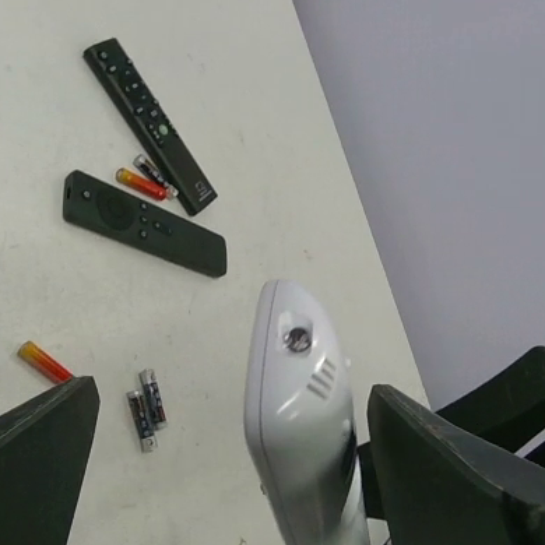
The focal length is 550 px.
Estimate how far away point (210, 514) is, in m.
0.406
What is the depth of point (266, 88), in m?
0.624
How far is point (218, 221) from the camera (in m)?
0.499
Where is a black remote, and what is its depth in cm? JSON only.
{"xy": [106, 59], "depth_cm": 42.3}
